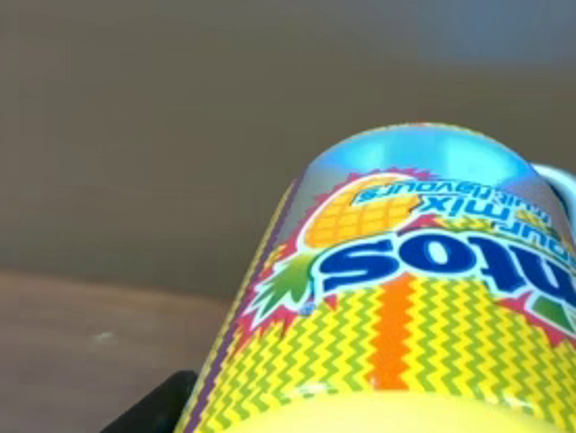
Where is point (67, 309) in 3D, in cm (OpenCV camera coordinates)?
(-10.2, 4.3, 34.9)

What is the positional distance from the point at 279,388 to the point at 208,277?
28.3cm

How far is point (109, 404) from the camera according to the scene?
0.965 feet

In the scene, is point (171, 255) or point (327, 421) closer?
point (327, 421)

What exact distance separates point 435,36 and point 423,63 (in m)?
0.012

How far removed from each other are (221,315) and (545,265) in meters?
0.254

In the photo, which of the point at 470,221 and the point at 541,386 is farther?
the point at 470,221

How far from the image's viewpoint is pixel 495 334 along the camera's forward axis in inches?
2.79

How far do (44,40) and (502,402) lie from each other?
28.7 centimetres

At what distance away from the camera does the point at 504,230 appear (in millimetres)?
89

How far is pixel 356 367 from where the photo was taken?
0.067 metres

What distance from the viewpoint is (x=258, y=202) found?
313mm

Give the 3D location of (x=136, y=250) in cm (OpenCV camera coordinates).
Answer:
(-7.3, 1.6, 35.8)

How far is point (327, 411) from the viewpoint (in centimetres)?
6.4

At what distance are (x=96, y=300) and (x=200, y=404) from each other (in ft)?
0.929

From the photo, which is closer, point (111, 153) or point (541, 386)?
point (541, 386)

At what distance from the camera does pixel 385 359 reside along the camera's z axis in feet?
0.221

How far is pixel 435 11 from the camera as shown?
233 mm

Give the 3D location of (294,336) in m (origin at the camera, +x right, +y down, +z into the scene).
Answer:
(0.001, 0.013, 0.075)

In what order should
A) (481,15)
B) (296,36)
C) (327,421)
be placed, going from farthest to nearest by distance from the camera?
(296,36)
(481,15)
(327,421)

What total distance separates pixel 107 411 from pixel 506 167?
227 mm

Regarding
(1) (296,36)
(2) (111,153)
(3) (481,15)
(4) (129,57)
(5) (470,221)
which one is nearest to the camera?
(5) (470,221)

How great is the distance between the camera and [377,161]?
0.351ft
